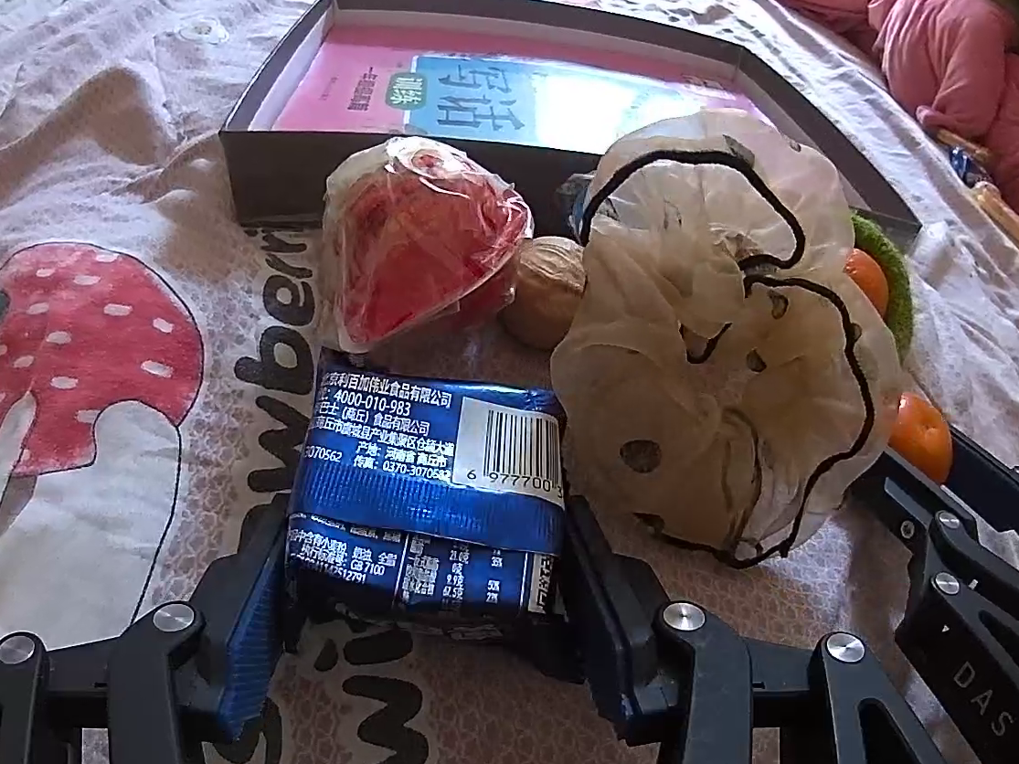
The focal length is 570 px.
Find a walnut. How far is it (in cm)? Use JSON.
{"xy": [545, 288], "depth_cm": 15.0}
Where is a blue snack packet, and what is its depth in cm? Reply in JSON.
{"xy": [427, 493], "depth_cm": 10.0}
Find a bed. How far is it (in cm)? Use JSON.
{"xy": [78, 174], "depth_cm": 21.5}
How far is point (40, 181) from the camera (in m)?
0.209
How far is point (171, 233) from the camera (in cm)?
18.0
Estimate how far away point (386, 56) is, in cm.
29.8
